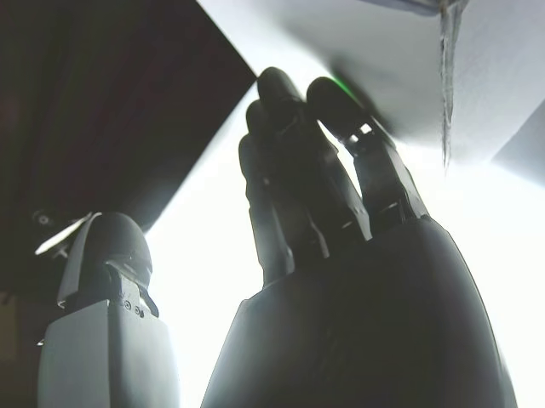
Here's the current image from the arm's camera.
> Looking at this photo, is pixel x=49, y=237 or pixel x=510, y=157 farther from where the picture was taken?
pixel x=49, y=237
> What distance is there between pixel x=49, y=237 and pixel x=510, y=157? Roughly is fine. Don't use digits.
nineteen inches
